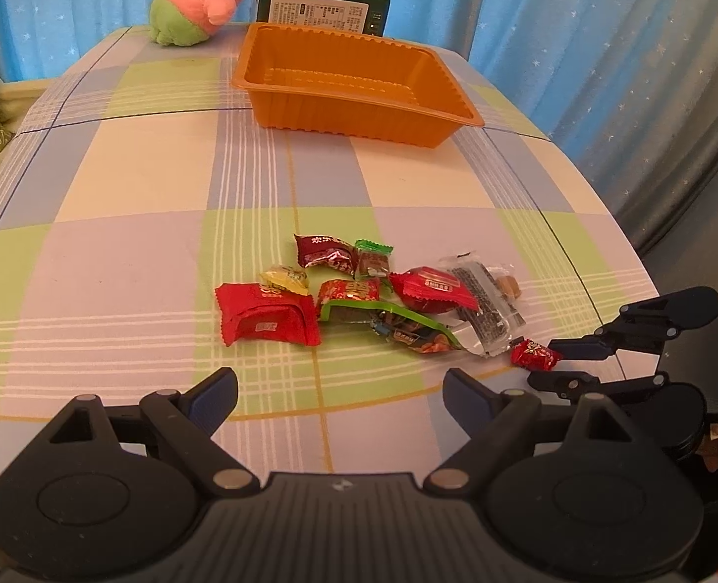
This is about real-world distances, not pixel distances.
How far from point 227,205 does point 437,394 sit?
223mm

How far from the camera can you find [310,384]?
0.738 ft

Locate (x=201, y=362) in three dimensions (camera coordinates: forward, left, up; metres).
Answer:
(0.214, 0.098, -0.045)

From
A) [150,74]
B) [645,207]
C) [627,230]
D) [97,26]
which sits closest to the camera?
[150,74]

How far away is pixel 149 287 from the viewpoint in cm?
23.2

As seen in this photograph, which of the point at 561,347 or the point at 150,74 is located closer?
the point at 561,347

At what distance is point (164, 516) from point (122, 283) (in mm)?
233

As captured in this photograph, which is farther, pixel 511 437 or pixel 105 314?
pixel 105 314

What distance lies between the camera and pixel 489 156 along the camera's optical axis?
44.6cm

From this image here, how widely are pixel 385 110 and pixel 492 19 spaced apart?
2.248 feet

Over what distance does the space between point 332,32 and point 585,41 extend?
0.764m

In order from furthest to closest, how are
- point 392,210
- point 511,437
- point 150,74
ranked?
1. point 150,74
2. point 392,210
3. point 511,437

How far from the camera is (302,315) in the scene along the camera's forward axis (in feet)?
0.741

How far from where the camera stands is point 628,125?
0.845m

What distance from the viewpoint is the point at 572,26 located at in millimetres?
636

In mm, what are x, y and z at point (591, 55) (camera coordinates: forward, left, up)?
(719, -656, 644)

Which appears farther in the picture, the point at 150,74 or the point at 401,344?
the point at 150,74

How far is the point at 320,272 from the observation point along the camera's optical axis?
274 millimetres

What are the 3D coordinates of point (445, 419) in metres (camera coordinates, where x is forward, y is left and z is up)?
(0.231, -0.057, -0.084)

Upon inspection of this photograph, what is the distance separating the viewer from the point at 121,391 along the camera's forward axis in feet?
0.617

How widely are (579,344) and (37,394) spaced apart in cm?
37.7

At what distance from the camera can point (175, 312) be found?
0.228 metres

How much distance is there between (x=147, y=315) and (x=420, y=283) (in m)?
0.183
